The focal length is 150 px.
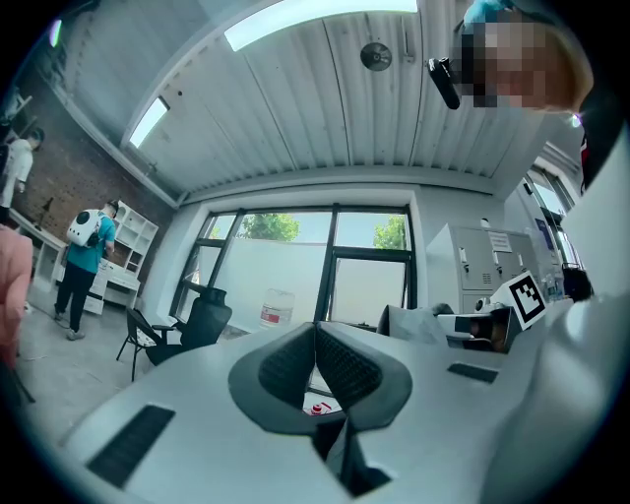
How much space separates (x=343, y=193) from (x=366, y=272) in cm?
109.6

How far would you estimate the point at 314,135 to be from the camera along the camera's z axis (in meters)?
1.548

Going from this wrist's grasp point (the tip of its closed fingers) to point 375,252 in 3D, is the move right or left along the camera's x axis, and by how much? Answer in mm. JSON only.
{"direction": "right", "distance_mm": 723}

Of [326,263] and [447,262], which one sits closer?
[447,262]

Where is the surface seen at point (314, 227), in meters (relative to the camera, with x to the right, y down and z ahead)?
(-0.005, -0.334, 2.195)

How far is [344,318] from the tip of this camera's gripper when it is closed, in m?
1.787

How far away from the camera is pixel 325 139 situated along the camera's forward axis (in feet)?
5.169

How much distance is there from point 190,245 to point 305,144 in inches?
118.38

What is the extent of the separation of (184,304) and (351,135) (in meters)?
4.044

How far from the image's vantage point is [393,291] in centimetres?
163.0

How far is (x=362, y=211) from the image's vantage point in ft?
6.845

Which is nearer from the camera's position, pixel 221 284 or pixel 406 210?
pixel 406 210

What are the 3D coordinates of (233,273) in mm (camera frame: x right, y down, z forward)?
(-1311, 372, 2223)

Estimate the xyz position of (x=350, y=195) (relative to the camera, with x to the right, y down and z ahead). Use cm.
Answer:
(49.7, -75.8, 195.1)

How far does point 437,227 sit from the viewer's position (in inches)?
54.07

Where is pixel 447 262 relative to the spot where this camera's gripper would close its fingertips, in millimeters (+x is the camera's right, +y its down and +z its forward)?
(954, 35, 760)

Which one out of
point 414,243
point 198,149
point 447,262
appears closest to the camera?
point 447,262

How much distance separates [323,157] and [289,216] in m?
1.056

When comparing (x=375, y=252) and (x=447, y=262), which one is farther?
(x=375, y=252)

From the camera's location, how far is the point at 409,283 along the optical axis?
4.833 ft

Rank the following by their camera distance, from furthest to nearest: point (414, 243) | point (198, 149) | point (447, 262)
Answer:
point (198, 149) > point (414, 243) > point (447, 262)

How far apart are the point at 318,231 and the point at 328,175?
0.799 metres

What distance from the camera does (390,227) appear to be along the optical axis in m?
1.910

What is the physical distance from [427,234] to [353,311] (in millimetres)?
1203

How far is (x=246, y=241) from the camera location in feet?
7.881

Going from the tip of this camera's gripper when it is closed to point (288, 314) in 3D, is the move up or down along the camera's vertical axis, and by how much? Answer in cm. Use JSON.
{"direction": "down", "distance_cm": 47.7}

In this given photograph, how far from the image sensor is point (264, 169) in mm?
2168
